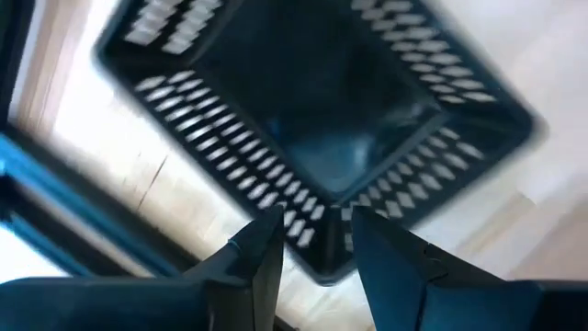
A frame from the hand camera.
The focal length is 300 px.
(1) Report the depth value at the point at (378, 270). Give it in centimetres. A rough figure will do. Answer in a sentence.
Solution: The point at (378, 270) sits 8 cm from the camera.
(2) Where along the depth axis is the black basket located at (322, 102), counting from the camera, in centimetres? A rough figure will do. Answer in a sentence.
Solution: In camera coordinates, the black basket located at (322, 102) has a depth of 17 cm.
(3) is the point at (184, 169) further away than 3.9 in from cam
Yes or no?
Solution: Yes.
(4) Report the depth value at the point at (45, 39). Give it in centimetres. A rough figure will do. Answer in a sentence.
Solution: Relative to the camera, the point at (45, 39) sits at a depth of 20 cm.
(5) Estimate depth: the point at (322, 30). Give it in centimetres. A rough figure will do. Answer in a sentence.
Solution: The depth of the point at (322, 30) is 16 cm.
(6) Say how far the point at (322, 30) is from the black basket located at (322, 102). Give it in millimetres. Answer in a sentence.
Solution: The distance separating the point at (322, 30) and the black basket located at (322, 102) is roughly 38 mm.
